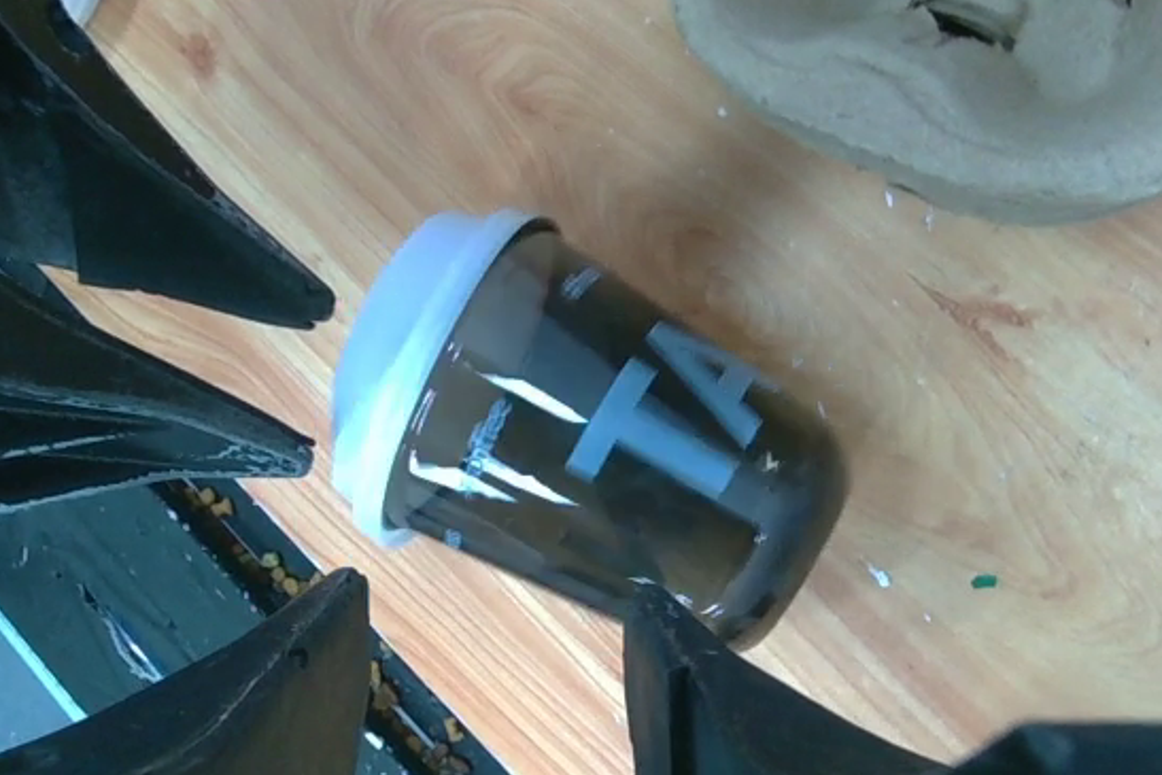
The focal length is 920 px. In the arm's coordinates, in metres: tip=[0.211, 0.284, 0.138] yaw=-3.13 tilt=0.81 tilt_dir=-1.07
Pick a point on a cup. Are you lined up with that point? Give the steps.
Cup: pixel (561, 438)
Spot straight below the gripper: (590, 537)
Error right in the picture: about -0.005 m
Error up in the picture: about 0.021 m
Picture right, in the arm's axes = (cos(yaw), sin(yaw)) = (cos(-3.13), sin(-3.13)) = (-1.000, -0.012)
Picture up, in the arm's axes = (-sin(yaw), cos(yaw)) = (0.012, -1.000)
Move = error right * picture right + error up * picture up = -0.005 * (-1.000, -0.012) + 0.021 * (0.012, -1.000) = (0.005, -0.021) m
Target = tip + move = (0.211, 0.284) + (0.005, -0.021) = (0.216, 0.263) m
Distance to move = sqrt(0.005^2 + (-0.021)^2) = 0.022 m
Lined up (within 0.02 m)? 0.022 >= 0.02, so no
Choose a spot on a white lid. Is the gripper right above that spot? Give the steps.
White lid: pixel (411, 311)
Spot straight below the gripper: (590, 537)
Error right in the picture: about -0.029 m
Error up in the picture: about 0.045 m
Picture right, in the arm's axes = (cos(yaw), sin(yaw)) = (cos(-3.13), sin(-3.13)) = (-1.000, -0.012)
Picture up, in the arm's axes = (-sin(yaw), cos(yaw)) = (0.012, -1.000)
Move = error right * picture right + error up * picture up = -0.029 * (-1.000, -0.012) + 0.045 * (0.012, -1.000) = (0.030, -0.045) m
Target = tip + move = (0.211, 0.284) + (0.030, -0.045) = (0.241, 0.239) m
Distance to move = sqrt(0.030^2 + (-0.045)^2) = 0.054 m
Lined up (within 0.02 m)? 0.054 >= 0.02, so no
